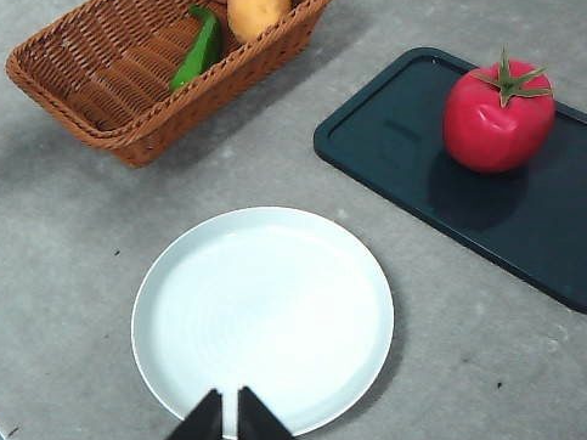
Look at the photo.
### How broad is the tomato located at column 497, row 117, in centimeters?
Roughly 7.5 cm.

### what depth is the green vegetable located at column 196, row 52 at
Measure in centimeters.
About 51.3 cm.

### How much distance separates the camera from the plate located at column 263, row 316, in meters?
Around 0.403 m.

